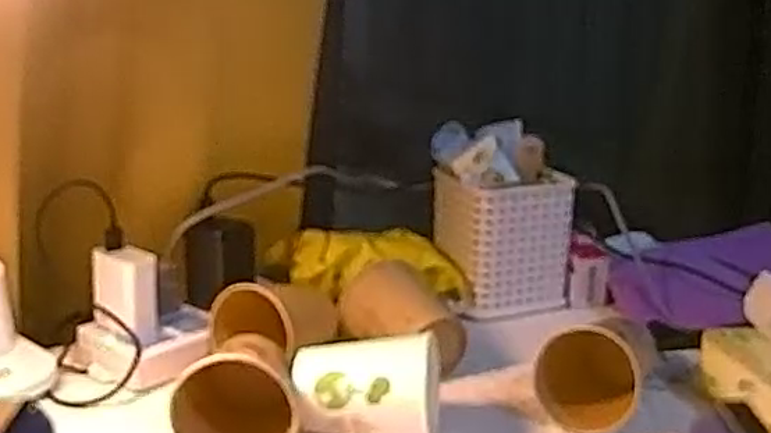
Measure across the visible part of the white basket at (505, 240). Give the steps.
True size ≈ 11.6 cm
Edge pixels: (435, 243), (568, 245)
Size in the image = √((568 − 435)² + (245 − 243)²) = 133 px
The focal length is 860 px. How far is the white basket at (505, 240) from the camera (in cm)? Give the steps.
Distance from the camera = focal length × true size / size in the image = 860 × 11.6 / 133 = 75.0 cm
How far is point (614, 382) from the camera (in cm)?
52.3
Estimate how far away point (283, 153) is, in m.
0.676
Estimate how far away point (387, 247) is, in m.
0.697
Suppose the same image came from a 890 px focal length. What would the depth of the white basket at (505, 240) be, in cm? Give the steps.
Distance from the camera = focal length × true size / size in the image = 890 × 11.6 / 133 = 77.6 cm
